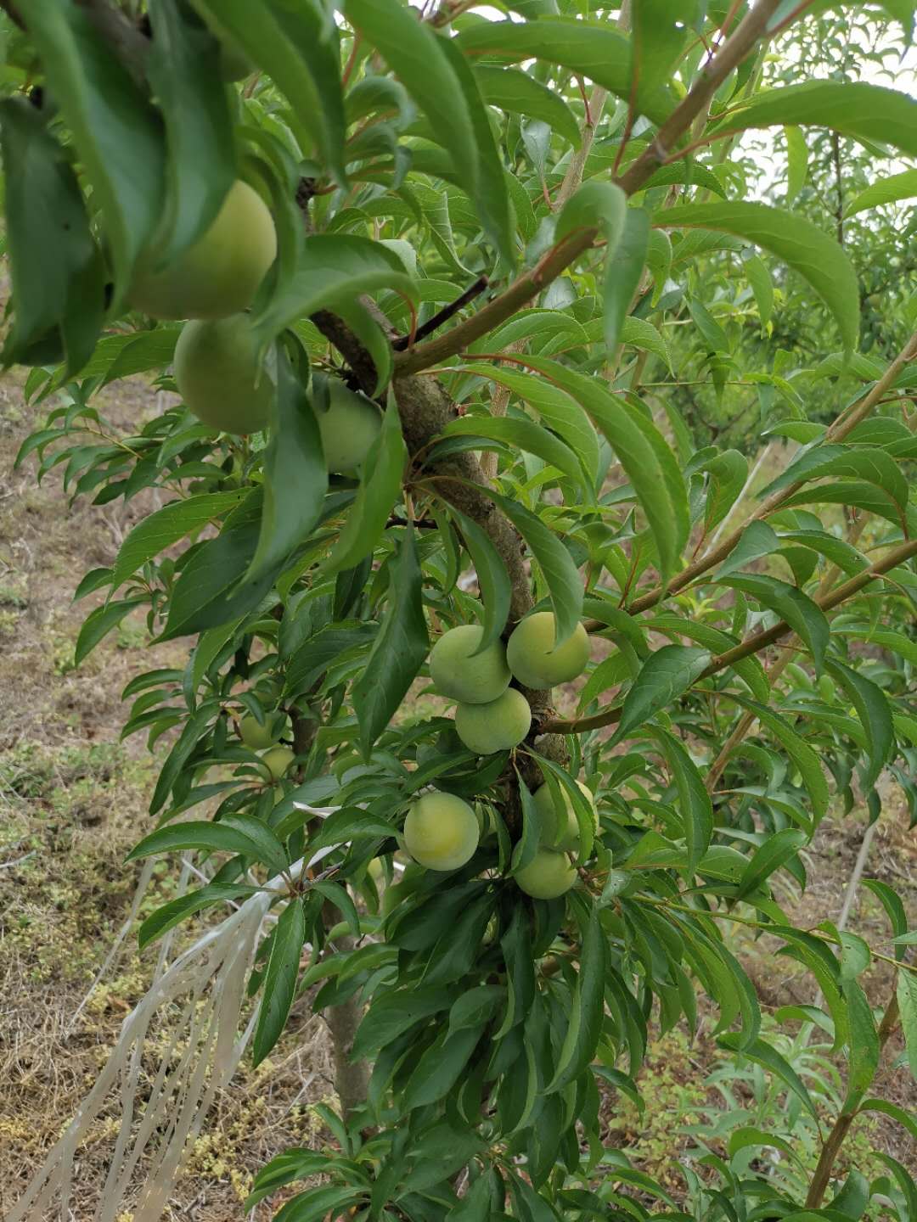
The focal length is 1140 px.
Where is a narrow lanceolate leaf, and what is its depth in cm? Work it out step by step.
Position in the image: (392, 647)
Endpoints: (368, 755), (413, 530)
Size in pixels = √((413 - 368)² + (755 - 530)²) = 229 px
Actual size ≈ 9.6 cm
Distance = focal length × actual size / size in pixels = 1140 × 9.6 / 229 = 47.8 cm
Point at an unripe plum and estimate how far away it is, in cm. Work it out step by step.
Position in the image: (213, 264)
Endpoints: (150, 316), (270, 215)
Size in pixels = √((270 - 150)² + (316 - 215)²) = 157 px
Actual size ≈ 4.5 cm
Distance = focal length × actual size / size in pixels = 1140 × 4.5 / 157 = 32.7 cm
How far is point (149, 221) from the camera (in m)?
0.278
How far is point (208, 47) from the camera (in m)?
0.293
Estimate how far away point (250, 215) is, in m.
0.328
